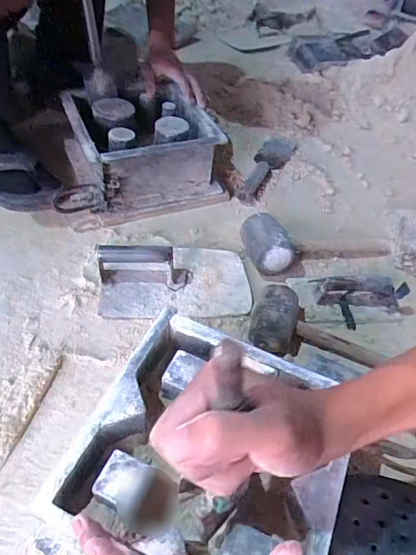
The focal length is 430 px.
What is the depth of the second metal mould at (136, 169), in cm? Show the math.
Endpoints: (64, 144), (227, 144)
Actual size ≈ 28.7 cm
Size in pixels = 227 - 64 = 163 px
Distance from the camera = focal length × actual size / size in pixels = 430 × 28.7 / 163 = 75.7 cm
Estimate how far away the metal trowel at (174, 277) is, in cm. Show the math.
Endpoints: (101, 281), (248, 281)
Actual size ≈ 21.8 cm
Size in pixels = 248 - 101 = 147 px
Distance from the camera = focal length × actual size / size in pixels = 430 × 21.8 / 147 = 63.8 cm
